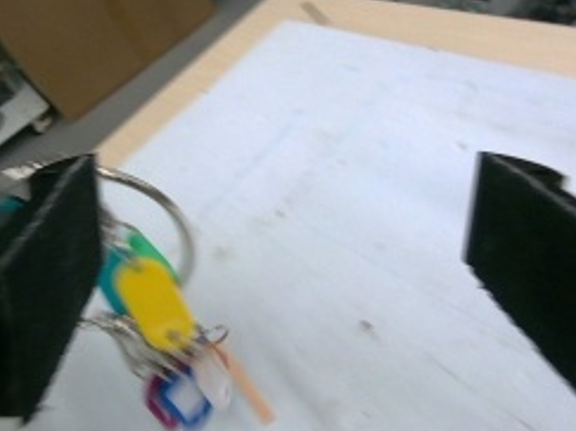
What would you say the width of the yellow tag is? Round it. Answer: Looks like 2 centimeters.
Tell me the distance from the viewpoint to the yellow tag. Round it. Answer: The yellow tag sits about 21 centimeters away.
